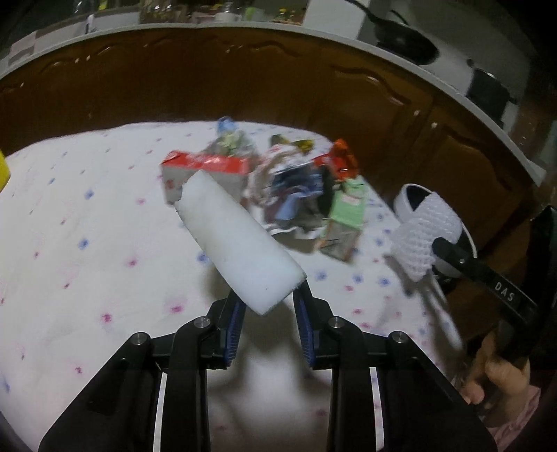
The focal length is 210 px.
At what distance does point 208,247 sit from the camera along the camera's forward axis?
101 millimetres

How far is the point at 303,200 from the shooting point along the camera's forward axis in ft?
0.613

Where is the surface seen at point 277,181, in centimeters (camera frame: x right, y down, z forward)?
(0.8, -4.2, 18.4)

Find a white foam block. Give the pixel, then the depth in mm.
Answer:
(237, 240), 95 mm

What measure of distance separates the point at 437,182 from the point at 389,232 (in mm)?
510

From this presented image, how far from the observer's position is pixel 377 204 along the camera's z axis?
289 mm

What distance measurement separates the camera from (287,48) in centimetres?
63.1

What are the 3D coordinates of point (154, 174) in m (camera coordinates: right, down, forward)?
(-0.139, -0.067, 0.228)

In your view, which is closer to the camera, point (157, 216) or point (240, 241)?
point (240, 241)

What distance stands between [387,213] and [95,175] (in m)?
0.405

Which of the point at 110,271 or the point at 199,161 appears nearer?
the point at 110,271

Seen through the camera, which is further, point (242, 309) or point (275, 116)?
point (275, 116)

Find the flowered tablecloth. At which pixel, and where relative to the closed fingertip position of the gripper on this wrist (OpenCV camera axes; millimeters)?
(87, 226), offset (-180, -38, 28)

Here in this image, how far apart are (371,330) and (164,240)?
0.658 ft

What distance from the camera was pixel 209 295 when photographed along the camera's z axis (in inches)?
6.04

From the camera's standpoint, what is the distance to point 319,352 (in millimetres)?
67

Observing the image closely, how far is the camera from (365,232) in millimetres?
246

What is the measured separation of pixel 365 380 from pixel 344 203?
176 millimetres

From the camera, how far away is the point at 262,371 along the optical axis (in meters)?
0.123
